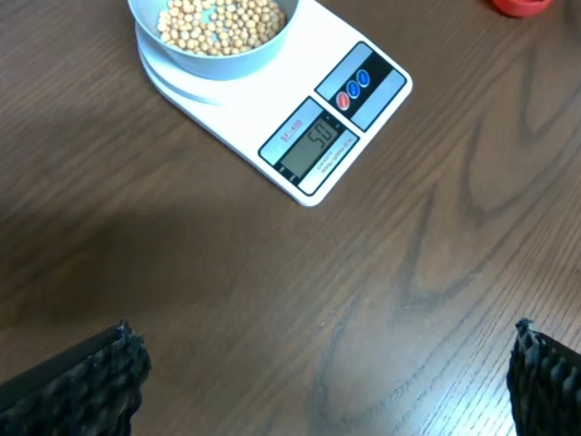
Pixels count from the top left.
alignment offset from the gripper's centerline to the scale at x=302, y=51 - left 25mm, then up 39mm
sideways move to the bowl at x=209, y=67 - left 87mm
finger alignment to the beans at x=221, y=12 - left 87mm, then up 70mm
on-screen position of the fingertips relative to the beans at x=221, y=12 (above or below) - below
